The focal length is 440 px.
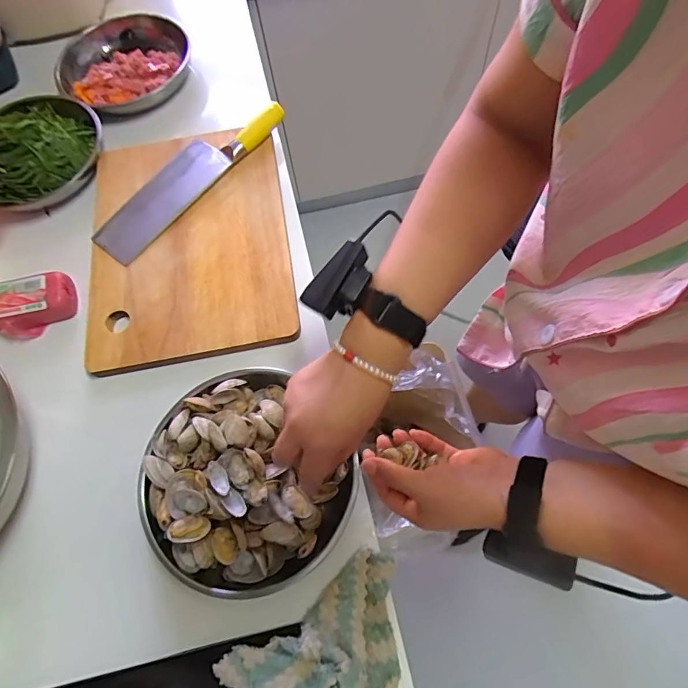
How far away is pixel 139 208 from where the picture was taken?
605 mm

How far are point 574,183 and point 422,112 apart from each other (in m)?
1.287

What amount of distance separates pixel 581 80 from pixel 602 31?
0.027 meters

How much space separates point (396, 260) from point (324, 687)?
35.8 centimetres

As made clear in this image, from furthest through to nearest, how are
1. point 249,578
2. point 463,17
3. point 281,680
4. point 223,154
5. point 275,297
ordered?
point 463,17 > point 223,154 > point 275,297 > point 249,578 > point 281,680

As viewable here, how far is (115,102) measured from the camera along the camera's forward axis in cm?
70.7

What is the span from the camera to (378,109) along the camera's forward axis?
1.332 meters

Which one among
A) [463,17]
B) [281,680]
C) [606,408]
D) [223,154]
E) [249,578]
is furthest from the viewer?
[463,17]

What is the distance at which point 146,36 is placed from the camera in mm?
783

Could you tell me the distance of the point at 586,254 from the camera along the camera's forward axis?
0.327 meters

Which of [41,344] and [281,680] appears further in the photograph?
[41,344]

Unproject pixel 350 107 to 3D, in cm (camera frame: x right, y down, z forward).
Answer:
(1.9, -67.7, 127.2)

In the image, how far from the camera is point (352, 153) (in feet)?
4.630

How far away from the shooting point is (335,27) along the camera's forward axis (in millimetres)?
1035

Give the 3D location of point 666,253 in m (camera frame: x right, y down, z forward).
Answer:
(0.190, -0.053, 0.261)

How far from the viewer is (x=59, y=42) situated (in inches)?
32.59

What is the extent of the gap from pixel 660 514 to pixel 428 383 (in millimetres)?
323

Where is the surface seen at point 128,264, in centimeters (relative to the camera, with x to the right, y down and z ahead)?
(-28.3, -10.5, 58.4)

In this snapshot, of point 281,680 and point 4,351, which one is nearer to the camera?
point 281,680

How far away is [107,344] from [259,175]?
304 mm

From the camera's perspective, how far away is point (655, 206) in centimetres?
25.3

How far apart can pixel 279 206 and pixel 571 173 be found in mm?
392
